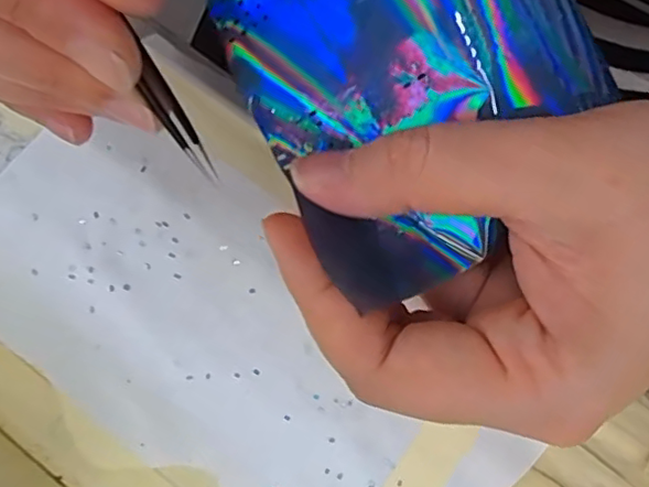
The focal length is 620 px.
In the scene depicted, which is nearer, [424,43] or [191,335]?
[424,43]

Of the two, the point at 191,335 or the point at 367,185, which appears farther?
the point at 191,335

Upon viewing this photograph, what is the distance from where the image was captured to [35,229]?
0.691 feet

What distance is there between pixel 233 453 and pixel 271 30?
0.404 feet

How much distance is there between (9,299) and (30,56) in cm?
10.4

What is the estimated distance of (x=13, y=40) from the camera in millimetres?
128

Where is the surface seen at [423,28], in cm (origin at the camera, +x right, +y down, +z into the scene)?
(2.4, -5.0, 14.5)

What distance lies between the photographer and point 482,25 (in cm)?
14.3

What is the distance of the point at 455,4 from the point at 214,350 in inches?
4.85

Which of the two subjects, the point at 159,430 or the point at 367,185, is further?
the point at 159,430

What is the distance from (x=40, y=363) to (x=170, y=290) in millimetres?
45

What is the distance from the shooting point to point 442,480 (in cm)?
18.3

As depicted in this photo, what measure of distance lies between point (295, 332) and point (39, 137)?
106 millimetres

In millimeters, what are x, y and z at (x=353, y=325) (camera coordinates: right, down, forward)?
(7, 18, 133)

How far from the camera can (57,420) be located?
0.657 ft

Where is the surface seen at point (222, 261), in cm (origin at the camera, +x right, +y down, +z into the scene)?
(-3.1, 0.6, 20.2)

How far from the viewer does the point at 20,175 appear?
0.703 feet

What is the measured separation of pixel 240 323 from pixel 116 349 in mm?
39

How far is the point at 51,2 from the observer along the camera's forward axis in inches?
4.57

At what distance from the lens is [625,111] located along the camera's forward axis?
13.1cm

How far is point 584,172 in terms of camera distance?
0.12m
